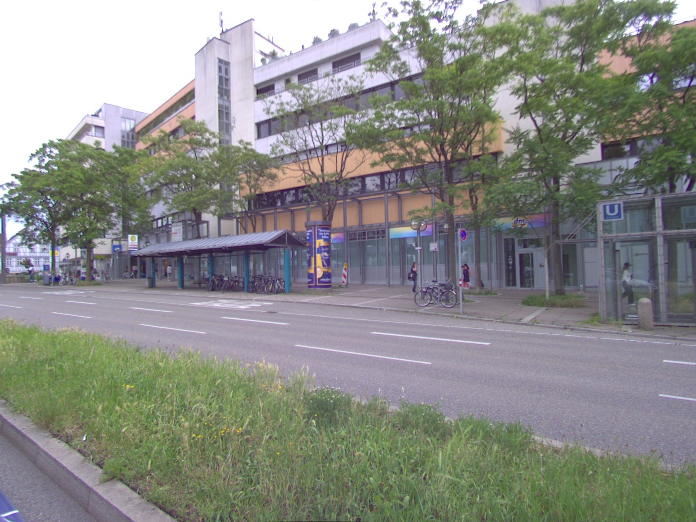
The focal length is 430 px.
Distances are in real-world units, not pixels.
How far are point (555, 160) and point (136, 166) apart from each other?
3625 centimetres

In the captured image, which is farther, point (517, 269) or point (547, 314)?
point (517, 269)

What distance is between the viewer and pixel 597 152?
2798 centimetres

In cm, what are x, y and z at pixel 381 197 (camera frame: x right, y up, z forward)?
(249, 465, 3298)

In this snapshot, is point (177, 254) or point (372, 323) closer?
point (372, 323)

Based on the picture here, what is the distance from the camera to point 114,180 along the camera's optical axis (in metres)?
37.3

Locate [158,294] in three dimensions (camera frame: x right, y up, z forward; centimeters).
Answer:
(-1238, -215, 2761)

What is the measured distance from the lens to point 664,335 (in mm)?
11102

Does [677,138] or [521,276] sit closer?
[677,138]

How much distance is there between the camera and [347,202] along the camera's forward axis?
3448 centimetres

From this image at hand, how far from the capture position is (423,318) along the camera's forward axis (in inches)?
604

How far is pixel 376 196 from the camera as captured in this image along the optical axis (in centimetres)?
3308

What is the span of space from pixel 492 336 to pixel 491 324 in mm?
2375

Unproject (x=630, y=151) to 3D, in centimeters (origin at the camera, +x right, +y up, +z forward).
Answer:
(1901, 720, 3061)

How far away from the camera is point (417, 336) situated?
11.0 meters

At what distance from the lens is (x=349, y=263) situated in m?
34.4

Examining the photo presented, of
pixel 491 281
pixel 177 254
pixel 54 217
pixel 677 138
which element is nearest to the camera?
pixel 677 138

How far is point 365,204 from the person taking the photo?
110ft

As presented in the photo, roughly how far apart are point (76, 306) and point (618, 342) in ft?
67.4

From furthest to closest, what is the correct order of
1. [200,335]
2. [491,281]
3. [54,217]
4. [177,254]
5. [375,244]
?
[54,217], [375,244], [177,254], [491,281], [200,335]

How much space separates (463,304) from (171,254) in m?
23.8

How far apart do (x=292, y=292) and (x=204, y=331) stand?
54.1ft

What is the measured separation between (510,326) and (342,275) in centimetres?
2210
